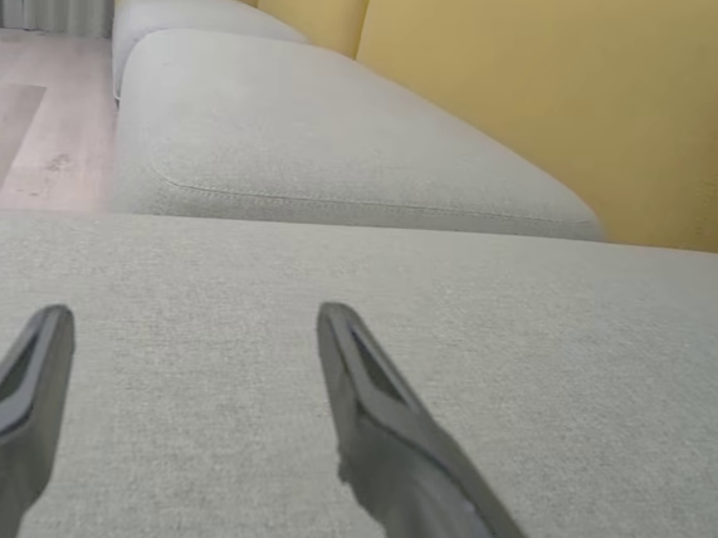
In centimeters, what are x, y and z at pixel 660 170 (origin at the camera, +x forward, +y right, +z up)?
(81.7, 33.9, 11.5)

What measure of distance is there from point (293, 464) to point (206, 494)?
36 millimetres

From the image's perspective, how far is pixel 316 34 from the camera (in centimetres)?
191.2

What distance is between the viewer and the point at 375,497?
3.33 inches

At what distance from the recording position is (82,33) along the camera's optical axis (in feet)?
10.442

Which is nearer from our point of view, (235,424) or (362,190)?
(235,424)

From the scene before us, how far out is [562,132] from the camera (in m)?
0.960

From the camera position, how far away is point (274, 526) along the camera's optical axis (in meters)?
0.201

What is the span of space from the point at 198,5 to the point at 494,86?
125.0 centimetres

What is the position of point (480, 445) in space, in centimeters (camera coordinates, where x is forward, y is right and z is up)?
(26.5, 4.7, -7.1)

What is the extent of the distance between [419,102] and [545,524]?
3.040 ft

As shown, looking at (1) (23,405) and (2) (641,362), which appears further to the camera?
(2) (641,362)

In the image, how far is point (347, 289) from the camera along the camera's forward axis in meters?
0.354

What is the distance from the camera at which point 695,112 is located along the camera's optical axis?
785 millimetres

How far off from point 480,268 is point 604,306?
73 millimetres

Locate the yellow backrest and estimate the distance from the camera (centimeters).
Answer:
(643, 72), 85.0 centimeters

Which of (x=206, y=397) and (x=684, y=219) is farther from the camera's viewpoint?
(x=684, y=219)

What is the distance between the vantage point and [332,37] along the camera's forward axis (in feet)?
5.830
